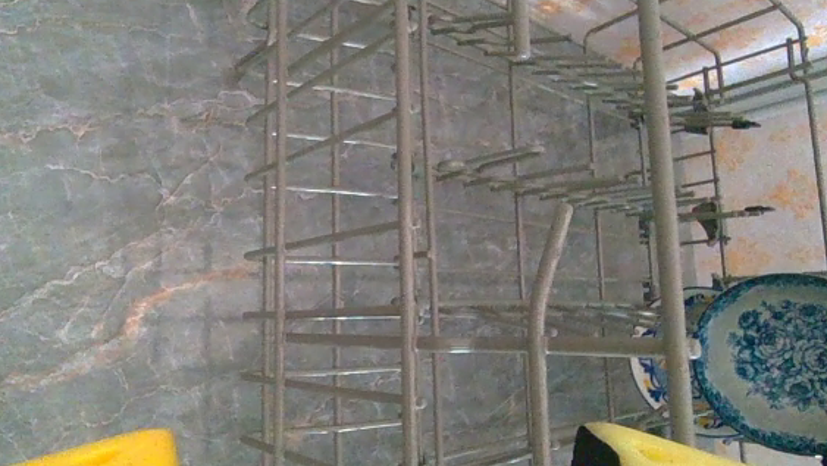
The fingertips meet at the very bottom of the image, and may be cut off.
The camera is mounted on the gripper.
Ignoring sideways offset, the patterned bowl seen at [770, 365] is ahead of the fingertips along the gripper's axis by 10 inches.
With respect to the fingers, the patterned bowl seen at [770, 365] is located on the right.
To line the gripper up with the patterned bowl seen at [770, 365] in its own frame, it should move 11 inches to the right and 7 inches down.
